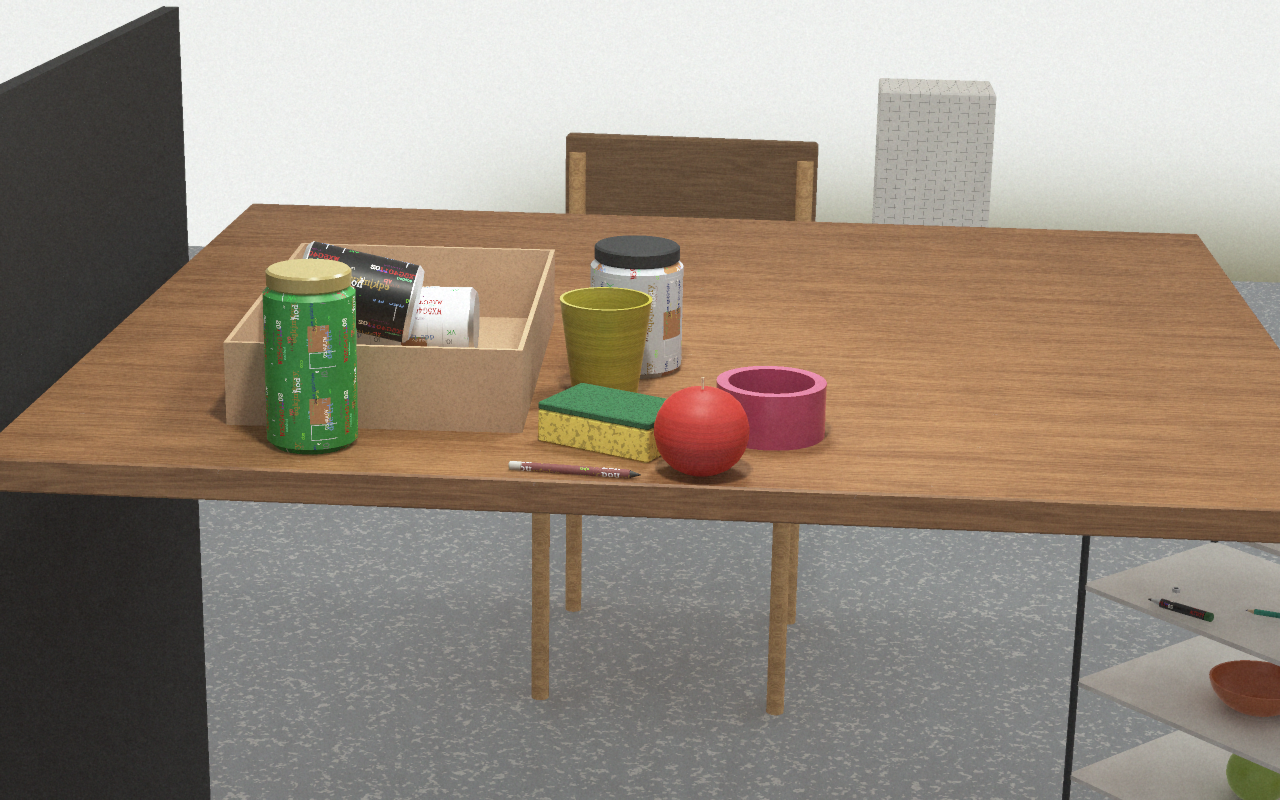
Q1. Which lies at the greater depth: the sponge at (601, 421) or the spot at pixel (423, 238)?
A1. spot at pixel (423, 238)

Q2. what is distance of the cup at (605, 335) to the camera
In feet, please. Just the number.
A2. 6.8

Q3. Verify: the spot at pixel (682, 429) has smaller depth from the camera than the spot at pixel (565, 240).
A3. yes

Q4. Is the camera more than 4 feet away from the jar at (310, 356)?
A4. yes

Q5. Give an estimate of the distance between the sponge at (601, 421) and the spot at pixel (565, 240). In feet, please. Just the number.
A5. 2.6

